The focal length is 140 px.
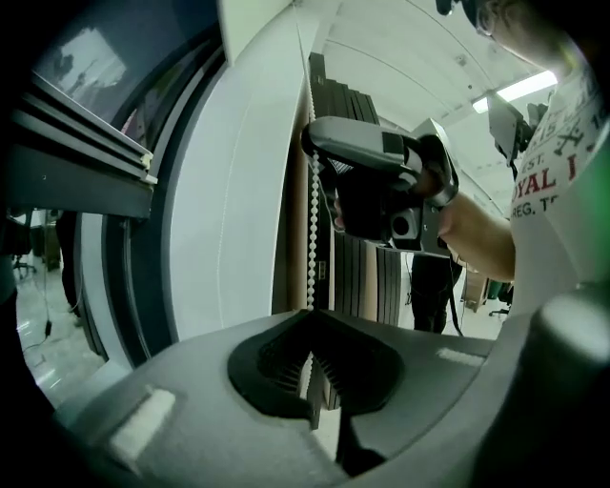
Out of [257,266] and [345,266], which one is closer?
[257,266]

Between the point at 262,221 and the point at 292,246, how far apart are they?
0.362ft

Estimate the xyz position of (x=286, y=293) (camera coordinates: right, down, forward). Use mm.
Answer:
(-53, 135, 368)

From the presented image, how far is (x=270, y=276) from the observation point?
0.30 m

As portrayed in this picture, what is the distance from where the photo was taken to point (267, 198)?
29.4 cm

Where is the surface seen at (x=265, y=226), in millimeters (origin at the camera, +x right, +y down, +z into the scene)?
(-86, -34, 297)

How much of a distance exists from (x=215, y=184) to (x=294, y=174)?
0.20m

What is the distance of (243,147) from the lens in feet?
0.91

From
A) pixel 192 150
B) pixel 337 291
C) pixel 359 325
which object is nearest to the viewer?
pixel 359 325

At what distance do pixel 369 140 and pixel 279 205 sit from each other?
240 millimetres

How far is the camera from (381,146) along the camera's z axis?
86mm

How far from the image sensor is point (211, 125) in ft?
0.83

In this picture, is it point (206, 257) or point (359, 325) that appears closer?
point (359, 325)

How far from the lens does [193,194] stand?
261mm

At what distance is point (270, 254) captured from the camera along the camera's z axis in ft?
0.99

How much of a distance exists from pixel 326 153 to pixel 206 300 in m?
0.36

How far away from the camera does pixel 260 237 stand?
296mm

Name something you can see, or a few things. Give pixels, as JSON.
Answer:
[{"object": "bead chain", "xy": [312, 230]}]
